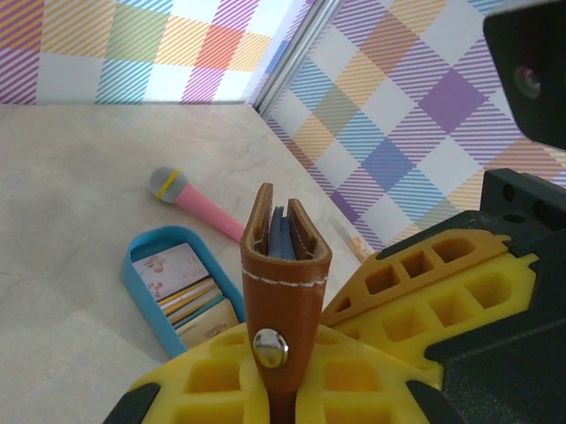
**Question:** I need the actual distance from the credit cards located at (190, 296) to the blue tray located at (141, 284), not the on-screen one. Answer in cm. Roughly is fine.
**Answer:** Approximately 6 centimeters

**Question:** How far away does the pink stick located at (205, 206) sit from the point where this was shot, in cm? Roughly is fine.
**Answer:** Approximately 51 centimeters

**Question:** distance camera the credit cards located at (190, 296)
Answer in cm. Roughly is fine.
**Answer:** Approximately 41 centimeters

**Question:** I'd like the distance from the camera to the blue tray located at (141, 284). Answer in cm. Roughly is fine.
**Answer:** Approximately 38 centimeters

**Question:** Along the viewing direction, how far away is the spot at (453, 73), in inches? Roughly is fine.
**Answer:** Approximately 26 inches

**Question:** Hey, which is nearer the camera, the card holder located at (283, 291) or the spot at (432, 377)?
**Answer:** The card holder located at (283, 291)

